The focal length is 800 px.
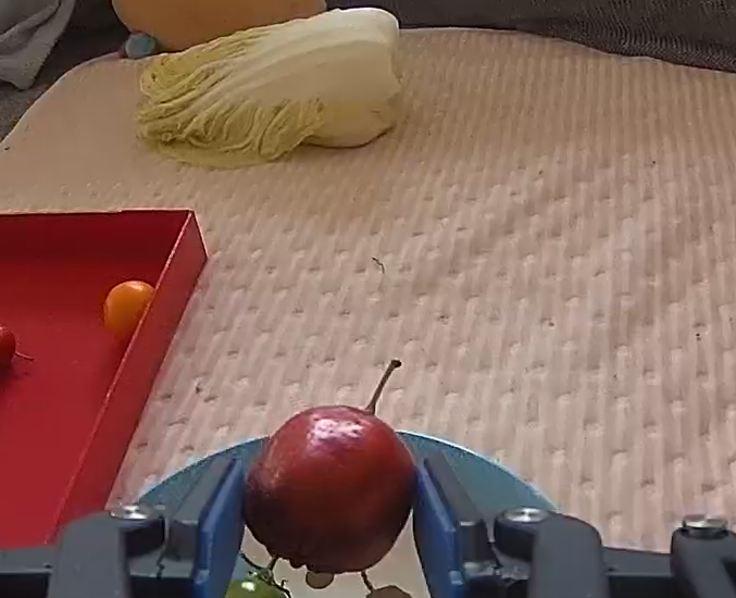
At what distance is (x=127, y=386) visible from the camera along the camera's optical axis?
0.358 meters

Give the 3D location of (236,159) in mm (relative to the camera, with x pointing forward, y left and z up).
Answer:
(523, 86, 91)

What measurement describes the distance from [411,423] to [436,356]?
0.042 metres

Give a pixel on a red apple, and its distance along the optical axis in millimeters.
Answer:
[328, 503], 129 millimeters

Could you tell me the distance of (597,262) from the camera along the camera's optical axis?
39.8 cm

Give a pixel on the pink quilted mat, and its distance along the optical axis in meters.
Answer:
[712, 281], 0.379 meters

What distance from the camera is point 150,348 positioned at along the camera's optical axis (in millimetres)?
383

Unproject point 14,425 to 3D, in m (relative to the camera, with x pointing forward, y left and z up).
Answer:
(0.376, 0.175, -0.064)

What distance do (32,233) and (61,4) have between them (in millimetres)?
322

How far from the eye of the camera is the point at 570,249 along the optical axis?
0.410 m

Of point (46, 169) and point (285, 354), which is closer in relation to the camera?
point (285, 354)

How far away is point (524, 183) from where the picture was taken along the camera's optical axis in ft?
1.476

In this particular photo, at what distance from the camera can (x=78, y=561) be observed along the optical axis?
3.34 inches

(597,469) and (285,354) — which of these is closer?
(597,469)

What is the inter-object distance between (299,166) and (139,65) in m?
0.232

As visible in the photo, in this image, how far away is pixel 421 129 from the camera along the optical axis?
1.723 feet

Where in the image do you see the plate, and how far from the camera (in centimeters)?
(484,465), 29.0 centimeters

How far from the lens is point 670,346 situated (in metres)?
0.355

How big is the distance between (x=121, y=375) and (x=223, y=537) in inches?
9.90
